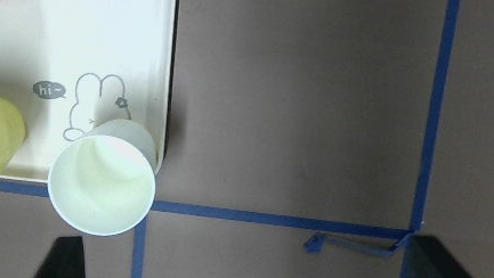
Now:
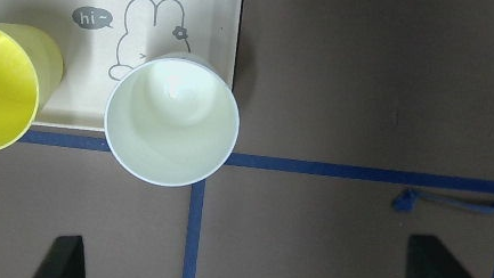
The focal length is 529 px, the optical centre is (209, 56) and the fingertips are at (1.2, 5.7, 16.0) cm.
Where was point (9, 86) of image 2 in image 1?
out of view
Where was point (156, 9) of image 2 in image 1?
[101, 83]
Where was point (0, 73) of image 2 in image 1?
out of view
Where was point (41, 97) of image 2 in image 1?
[0, 163]
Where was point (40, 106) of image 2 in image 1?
[2, 166]
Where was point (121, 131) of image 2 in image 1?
[65, 189]
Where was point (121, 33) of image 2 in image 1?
[73, 103]
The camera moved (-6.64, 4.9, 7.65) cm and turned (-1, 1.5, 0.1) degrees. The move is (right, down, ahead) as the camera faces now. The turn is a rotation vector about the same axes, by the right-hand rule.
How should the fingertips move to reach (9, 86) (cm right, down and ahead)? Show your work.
Same point in image 1: out of view, so can't triangulate
Estimated depth ~ 37.2 cm
Right of the camera = (x - centre x) * depth / focal length = (9 - 209) * 37.2 / 529 = -14.1 cm
Down from the camera = (y - centre y) * depth / focal length = (86 - 56) * 37.2 / 529 = 2.1 cm
Offset = (right, down, depth) - fingertips = (-14.1, 2.1, 37.2) - (1.2, 5.7, 16.0) = (-15.3, -3.6, 21.2) cm
Between the fingers? no
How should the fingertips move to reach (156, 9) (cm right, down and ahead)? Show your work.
Same point in image 1: (101, 83)
Lens distortion: small
With the camera's turn undone = (101, 83) rotated by (1, -1.5, -0.1) degrees = (87, 74)
Parallax in x = 87 - 156 = -69 px
Pixels from centre = 87 - 209 = -122 px
Depth = (focal length * move right - pixels from centre * move ahead) / parallax = (529 * (-6.64) - (-122) * 7.65) / (-69) = (-3512.56 - (-933.3)) / (-69) = -2579.26 / (-69) = 37.4 cm
Right of the camera = (x - centre x) * depth / focal length = (156 - 209) * 37.4 / 529 = -3.7 cm
Down from the camera = (y - centre y) * depth / focal length = (9 - 56) * 37.4 / 529 = -3.3 cm
Offset = (right, down, depth) - fingertips = (-3.7, -3.3, 37.4) - (1.2, 5.7, 16.0) = (-4.9, -9.0, 21.4) cm
Between the fingers? no
